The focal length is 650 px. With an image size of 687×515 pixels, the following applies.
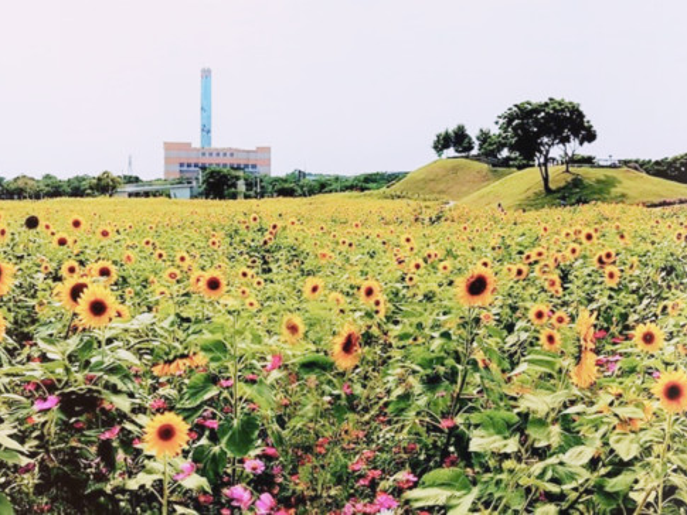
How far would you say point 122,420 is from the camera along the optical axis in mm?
2274

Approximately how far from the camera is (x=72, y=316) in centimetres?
257

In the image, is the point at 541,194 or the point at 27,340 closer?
the point at 27,340

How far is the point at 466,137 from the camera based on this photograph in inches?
3035

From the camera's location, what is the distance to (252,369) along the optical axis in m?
2.74

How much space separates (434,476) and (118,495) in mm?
1163

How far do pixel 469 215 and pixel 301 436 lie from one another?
1926 cm

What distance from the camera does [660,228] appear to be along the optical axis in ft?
29.9

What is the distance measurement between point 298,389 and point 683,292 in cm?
365

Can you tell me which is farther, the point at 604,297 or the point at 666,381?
the point at 604,297

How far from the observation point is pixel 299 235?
10121mm

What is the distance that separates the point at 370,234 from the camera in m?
10.2

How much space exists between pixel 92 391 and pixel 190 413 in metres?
0.35

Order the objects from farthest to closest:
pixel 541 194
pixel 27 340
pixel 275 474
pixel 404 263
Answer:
pixel 541 194, pixel 404 263, pixel 27 340, pixel 275 474

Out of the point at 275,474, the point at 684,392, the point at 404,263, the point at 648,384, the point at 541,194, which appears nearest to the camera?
the point at 684,392

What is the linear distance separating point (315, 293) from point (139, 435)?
183 centimetres

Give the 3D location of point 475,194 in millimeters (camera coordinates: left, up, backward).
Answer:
(-9286, 4451, -46011)

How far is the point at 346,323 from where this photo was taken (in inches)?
129

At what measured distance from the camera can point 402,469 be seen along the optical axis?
309 centimetres

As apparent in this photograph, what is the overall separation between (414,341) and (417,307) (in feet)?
0.68

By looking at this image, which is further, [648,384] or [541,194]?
[541,194]

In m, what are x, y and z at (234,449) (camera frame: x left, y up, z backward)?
(0.36, -0.63, -2.11)

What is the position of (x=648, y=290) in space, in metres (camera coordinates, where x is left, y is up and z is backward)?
(-2.67, -0.29, -5.77)
